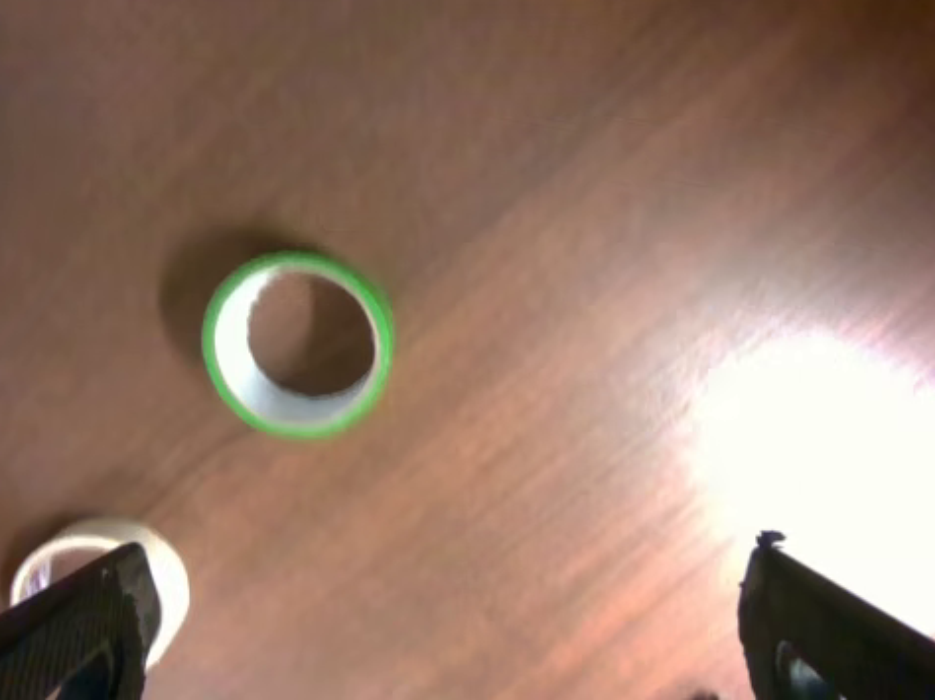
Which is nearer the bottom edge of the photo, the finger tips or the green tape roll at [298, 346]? The finger tips are nearer the bottom of the photo than the green tape roll at [298, 346].
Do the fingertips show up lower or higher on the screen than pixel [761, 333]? The fingertips are lower in the shot.
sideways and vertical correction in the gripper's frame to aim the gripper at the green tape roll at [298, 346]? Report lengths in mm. The sideways and vertical offset from the gripper's axis to the green tape roll at [298, 346] is 86 mm left and 80 mm down.
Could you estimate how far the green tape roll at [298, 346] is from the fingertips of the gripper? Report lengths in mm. About 280 mm from the green tape roll at [298, 346].
